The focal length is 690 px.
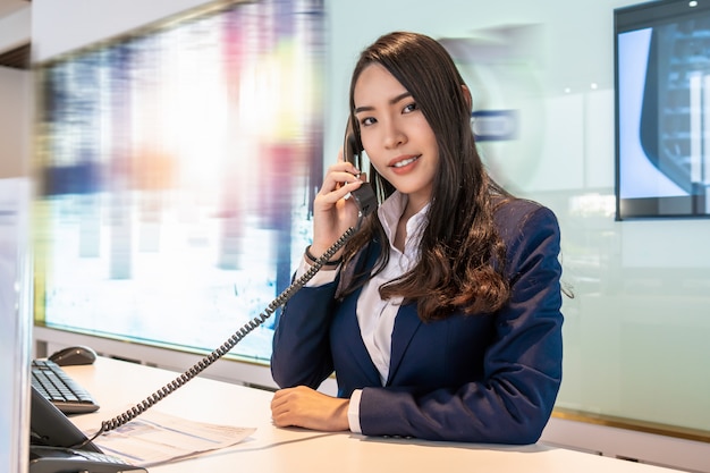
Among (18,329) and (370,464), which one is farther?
(370,464)

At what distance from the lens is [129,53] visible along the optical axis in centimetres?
455

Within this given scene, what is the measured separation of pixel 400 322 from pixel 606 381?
1.47 meters

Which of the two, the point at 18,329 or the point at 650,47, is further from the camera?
the point at 650,47

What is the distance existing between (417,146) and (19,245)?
1.11 m

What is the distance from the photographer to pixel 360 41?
10.9 feet

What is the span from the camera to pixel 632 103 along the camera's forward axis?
2.46m

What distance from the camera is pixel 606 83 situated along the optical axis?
254 centimetres

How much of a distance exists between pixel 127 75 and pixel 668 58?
3.45 metres

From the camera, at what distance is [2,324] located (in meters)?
0.46

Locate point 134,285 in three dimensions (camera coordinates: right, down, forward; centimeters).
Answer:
(-145, 32, 453)

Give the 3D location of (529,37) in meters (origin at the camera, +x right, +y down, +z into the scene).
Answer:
(0.70, -0.79, 2.75)

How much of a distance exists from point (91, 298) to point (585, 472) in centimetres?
446

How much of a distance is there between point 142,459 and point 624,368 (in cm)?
197

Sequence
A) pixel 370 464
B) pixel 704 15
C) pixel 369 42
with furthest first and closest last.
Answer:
1. pixel 369 42
2. pixel 704 15
3. pixel 370 464

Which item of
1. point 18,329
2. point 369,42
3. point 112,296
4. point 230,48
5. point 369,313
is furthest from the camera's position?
point 112,296

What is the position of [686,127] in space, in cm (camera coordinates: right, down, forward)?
(114, -37, 236)

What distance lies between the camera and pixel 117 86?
15.4 feet

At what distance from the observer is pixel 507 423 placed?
1.18 m

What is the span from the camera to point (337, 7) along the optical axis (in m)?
3.41

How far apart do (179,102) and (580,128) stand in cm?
255

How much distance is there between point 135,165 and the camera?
180 inches

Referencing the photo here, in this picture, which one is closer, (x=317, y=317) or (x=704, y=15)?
(x=317, y=317)
